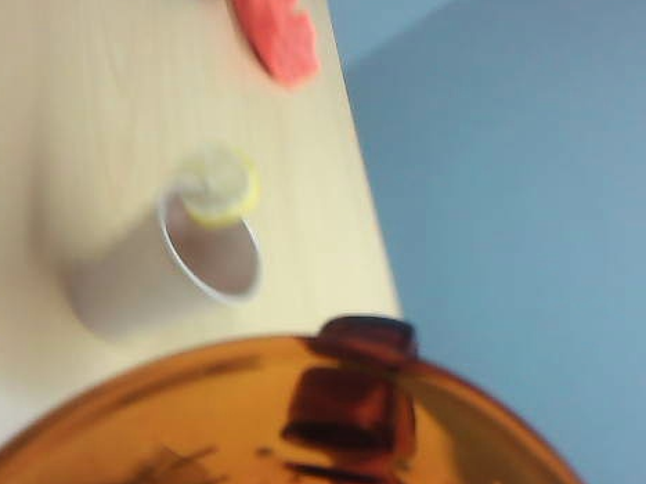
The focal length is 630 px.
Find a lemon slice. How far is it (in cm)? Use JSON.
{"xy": [217, 185], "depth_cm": 36.9}
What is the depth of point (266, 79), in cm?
70.5
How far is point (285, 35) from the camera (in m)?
0.727
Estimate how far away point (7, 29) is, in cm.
41.2
